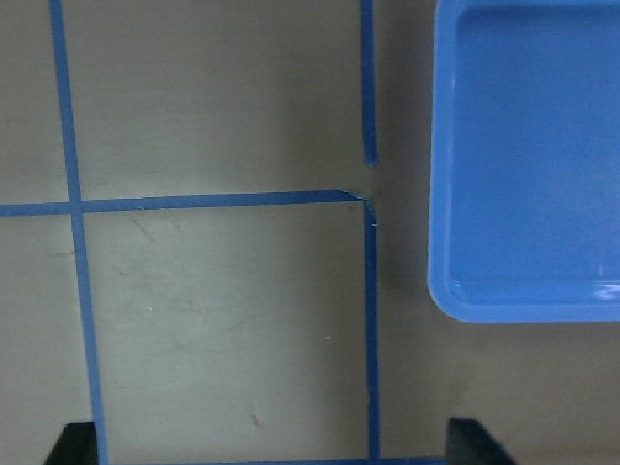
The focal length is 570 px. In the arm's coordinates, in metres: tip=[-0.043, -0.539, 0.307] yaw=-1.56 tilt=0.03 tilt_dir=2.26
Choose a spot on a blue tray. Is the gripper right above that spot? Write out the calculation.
Blue tray: pixel (526, 191)
Spot straight below the gripper: (257, 240)
Error right in the picture ≈ 0.217 m
Error up in the picture ≈ 0.036 m
Picture right, in the arm's axes = (cos(yaw), sin(yaw)) = (cos(-1.56), sin(-1.56)) = (0.011, -1.000)
Picture up, in the arm's axes = (-sin(yaw), cos(yaw)) = (1.000, 0.011)
Move = error right × picture right + error up × picture up = 0.217 × (0.011, -1.000) + 0.036 × (1.000, 0.011) = (0.038, -0.217) m
Target = tip + move = (-0.043, -0.539) + (0.038, -0.217) = (-0.005, -0.756) m
Distance to move = √(0.038² + (-0.217)²) = 0.220 m
Lined up (within 0.02 m)? 0.220 ≥ 0.02, so no
